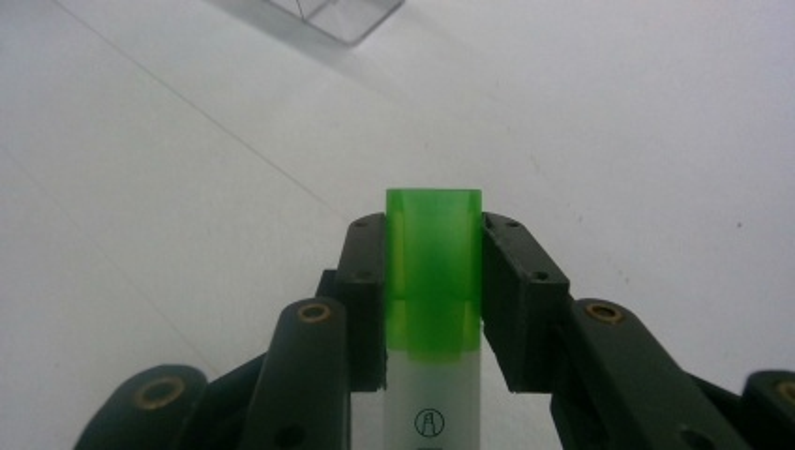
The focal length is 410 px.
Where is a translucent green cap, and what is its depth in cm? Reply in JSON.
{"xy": [432, 216], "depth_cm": 9.3}
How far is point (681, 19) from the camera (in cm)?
25.0
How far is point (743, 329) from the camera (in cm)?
17.8
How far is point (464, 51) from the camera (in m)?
0.25
